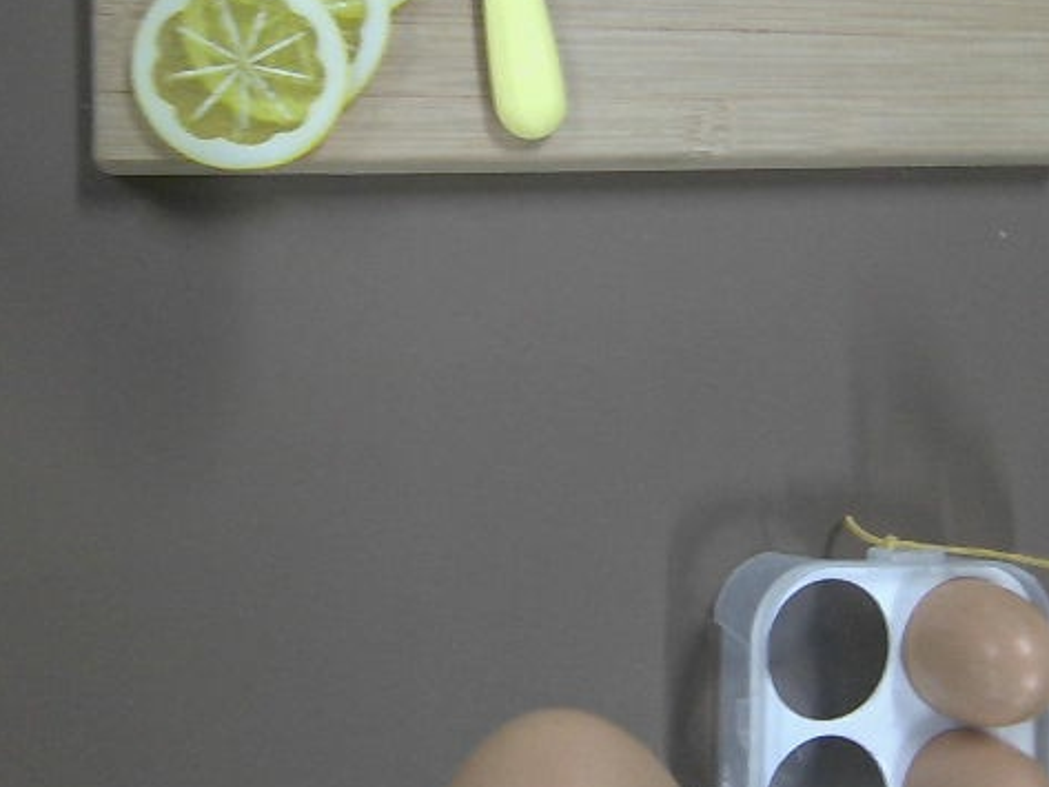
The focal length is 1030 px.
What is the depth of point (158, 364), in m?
0.306
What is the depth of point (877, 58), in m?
0.347
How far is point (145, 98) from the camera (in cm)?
28.7
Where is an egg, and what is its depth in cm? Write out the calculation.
Location: (983, 655)
Opposite edges: (953, 716), (1015, 593)
Size in pixels = √((1015 - 953)² + (716 - 593)²) = 138 px
Physical size ≈ 4.1 cm
Depth = focal length × physical size / size in pixels = 1030 × 4.1 / 138 = 30.6 cm
